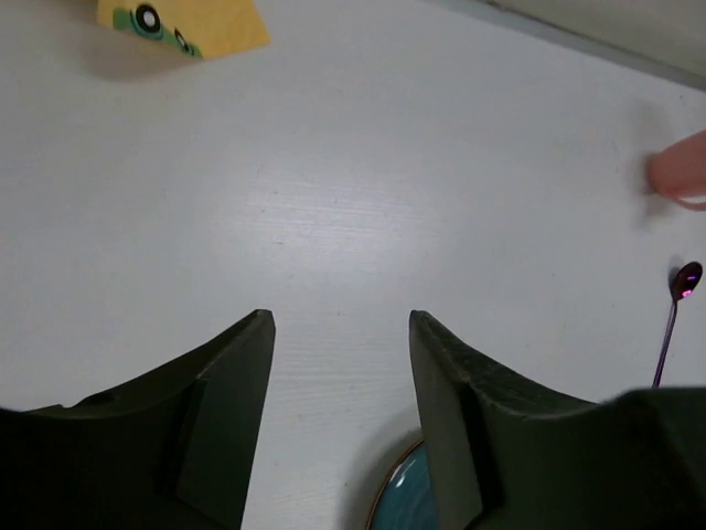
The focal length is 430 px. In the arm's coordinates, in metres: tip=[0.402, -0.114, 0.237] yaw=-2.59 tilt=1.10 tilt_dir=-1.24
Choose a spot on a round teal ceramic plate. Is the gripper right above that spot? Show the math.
Round teal ceramic plate: pixel (403, 507)
Spot straight below the gripper: (243, 333)
Gap right in the image ≈ 0.134 m
Gap up in the image ≈ -0.146 m
Image right, in the arm's axes = (cos(yaw), sin(yaw)) = (cos(-2.59), sin(-2.59)) = (-0.852, -0.524)
Image up, in the arm's axes = (-sin(yaw), cos(yaw)) = (0.524, -0.852)
Move = gap right × image right + gap up × image up = 0.134 × (-0.852, -0.524) + (-0.146) × (0.524, -0.852) = (-0.191, 0.054) m
New position = tip + move = (0.402, -0.114) + (-0.191, 0.054) = (0.211, -0.060) m
Distance to move = √((-0.191)² + 0.054²) = 0.198 m
Lined up (within 0.02 m)? 0.198 ≥ 0.02, so no
